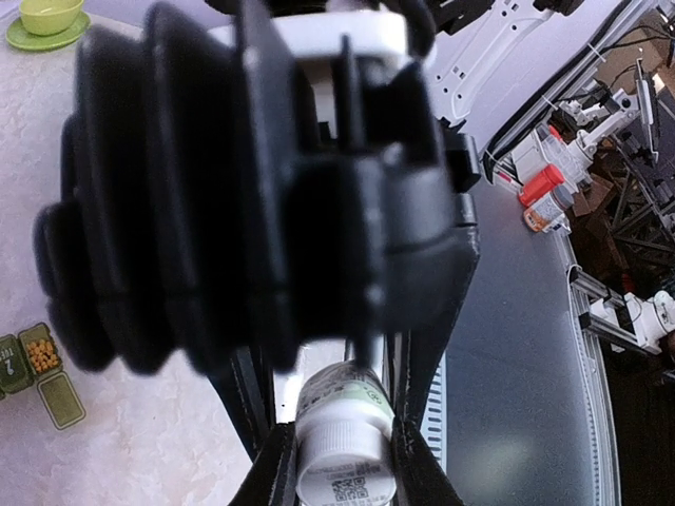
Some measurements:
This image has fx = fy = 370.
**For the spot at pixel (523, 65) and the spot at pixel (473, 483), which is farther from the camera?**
the spot at pixel (523, 65)

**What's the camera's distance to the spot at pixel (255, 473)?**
6.8 centimetres

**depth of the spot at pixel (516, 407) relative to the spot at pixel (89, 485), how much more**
23.7 centimetres

